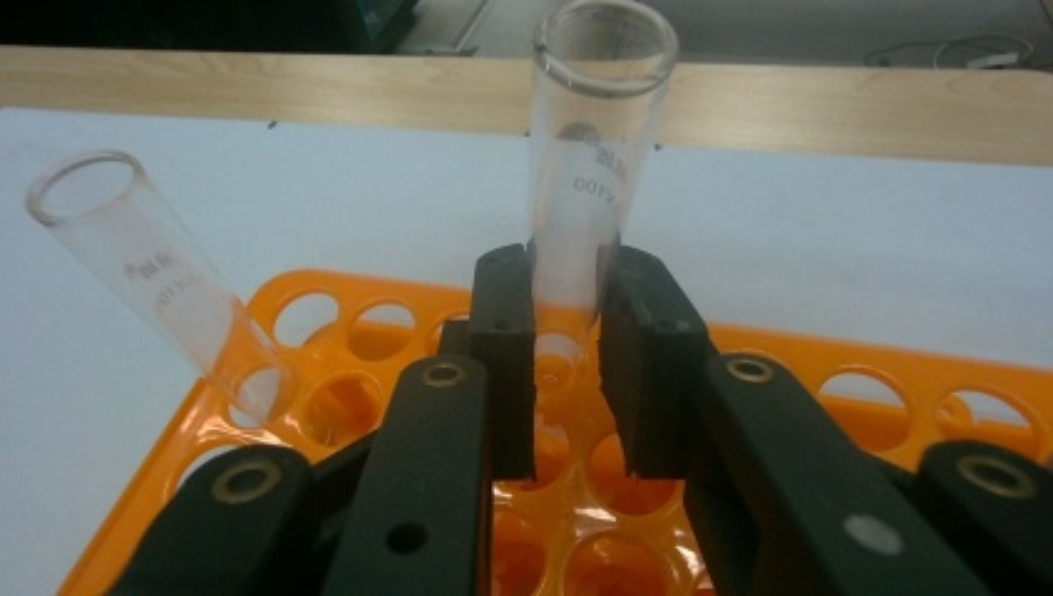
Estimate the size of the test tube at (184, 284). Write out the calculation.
True span ≈ 6.5 cm
Opposite edges: (59, 164), (292, 388)
Apparent span = √((292 − 59)² + (388 − 164)²) = 323 px
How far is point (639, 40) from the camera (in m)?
0.07
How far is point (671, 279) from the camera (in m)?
0.09
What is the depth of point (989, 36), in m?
1.34
